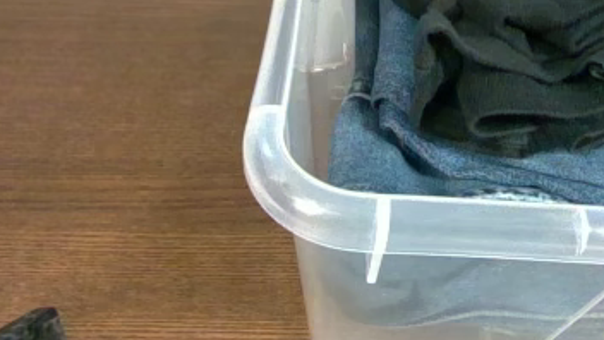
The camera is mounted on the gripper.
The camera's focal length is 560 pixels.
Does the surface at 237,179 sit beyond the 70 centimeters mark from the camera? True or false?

False

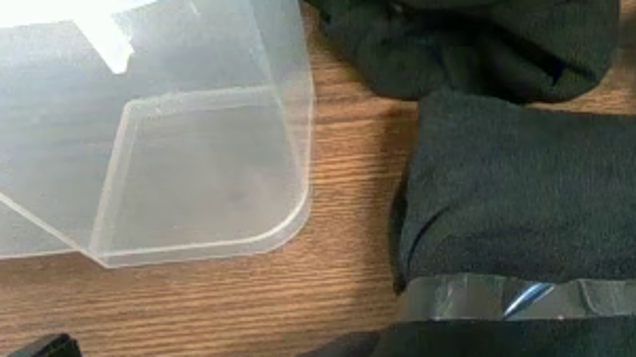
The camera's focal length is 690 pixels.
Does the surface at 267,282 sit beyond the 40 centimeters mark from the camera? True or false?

False

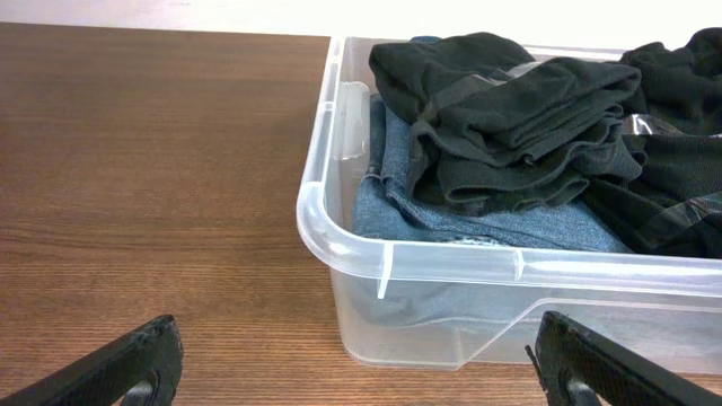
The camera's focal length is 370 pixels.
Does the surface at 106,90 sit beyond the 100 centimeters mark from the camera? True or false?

False

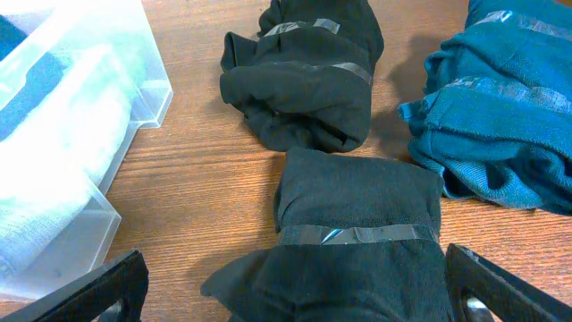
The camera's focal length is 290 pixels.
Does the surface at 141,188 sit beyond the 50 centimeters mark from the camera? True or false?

False

